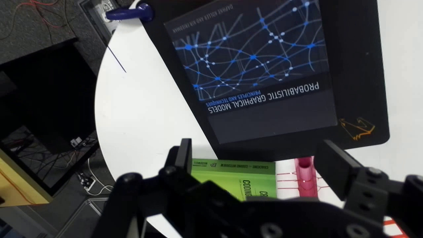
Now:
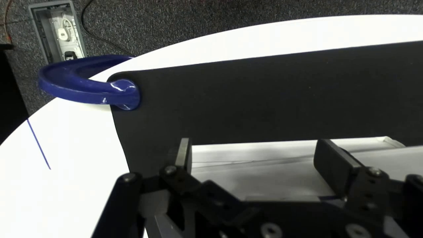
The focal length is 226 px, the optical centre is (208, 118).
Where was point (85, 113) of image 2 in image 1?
[131, 31]
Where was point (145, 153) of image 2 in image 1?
[165, 44]
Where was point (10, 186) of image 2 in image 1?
[110, 90]
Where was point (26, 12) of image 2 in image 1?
[77, 8]
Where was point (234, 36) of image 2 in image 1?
out of view
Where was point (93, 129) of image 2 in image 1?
[138, 39]
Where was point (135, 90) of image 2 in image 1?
[149, 7]
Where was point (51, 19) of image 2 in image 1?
[95, 8]
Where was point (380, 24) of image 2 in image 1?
out of view
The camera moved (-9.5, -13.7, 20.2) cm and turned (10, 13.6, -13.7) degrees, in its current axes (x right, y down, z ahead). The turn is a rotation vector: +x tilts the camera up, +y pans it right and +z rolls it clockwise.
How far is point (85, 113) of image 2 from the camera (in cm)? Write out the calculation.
Match in image 1: (131, 31)
Lens distortion: small
With the camera's turn undone = (131, 31) rotated by (-10, -13.6, 13.7) degrees = (92, 45)
Disparity in y = 45 - 113 = -68 px
Pixels from centre = 45 - 118 = -73 px
Depth = (focal length * move down - pixels from centre * move ahead) / disparity = (226 * (-13.7) - (-73) * 20.2) / (-68) = (-3096.2 - (-1474.6)) / (-68) = -1621.6 / (-68) = 23.8 cm
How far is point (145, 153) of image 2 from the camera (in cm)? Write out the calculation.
Match in image 1: (165, 44)
Lens distortion: small
With the camera's turn undone = (165, 44) rotated by (-10, -13.6, 13.7) degrees = (125, 68)
Disparity in y = 68 - 153 = -85 px
Pixels from centre = 68 - 118 = -50 px
Depth = (focal length * move down - pixels from centre * move ahead) / disparity = (226 * (-13.7) - (-50) * 20.2) / (-85) = (-3096.2 - (-1010)) / (-85) = -2086.2 / (-85) = 24.5 cm
